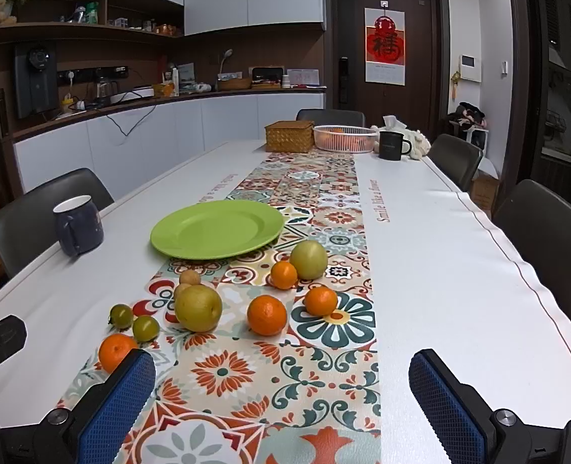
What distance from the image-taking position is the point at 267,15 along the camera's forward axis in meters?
1.773

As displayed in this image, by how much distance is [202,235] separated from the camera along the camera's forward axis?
502mm

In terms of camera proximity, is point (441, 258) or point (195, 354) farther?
point (441, 258)

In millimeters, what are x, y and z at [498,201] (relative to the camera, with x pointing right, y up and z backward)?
(1452, 243, -1753)

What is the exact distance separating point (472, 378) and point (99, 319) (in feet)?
1.377

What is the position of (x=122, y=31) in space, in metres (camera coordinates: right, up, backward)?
(-0.998, 1.283, -1.434)

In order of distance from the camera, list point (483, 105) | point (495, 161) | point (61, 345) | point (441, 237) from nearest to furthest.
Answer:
point (61, 345) < point (441, 237) < point (495, 161) < point (483, 105)

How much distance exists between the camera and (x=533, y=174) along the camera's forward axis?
1528mm

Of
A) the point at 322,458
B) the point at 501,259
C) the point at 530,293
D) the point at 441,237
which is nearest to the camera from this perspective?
the point at 322,458

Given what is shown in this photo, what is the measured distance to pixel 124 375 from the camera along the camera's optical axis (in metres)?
0.083

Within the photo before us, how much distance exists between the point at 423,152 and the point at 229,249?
3.178ft

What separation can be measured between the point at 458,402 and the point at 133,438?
23.9cm

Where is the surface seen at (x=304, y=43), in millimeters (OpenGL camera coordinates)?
(149, 1474, -2084)

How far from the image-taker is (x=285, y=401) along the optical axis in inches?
9.05

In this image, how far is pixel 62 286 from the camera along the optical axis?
14.85 inches

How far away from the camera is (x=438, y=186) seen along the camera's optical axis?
0.774 m

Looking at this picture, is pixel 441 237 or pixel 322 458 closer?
pixel 322 458

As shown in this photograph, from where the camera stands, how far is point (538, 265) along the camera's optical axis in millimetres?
418

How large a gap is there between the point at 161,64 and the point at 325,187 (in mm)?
2251

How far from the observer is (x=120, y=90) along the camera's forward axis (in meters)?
1.638

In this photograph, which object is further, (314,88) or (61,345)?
(314,88)

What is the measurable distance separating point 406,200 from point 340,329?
450mm

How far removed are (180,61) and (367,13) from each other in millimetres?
1620
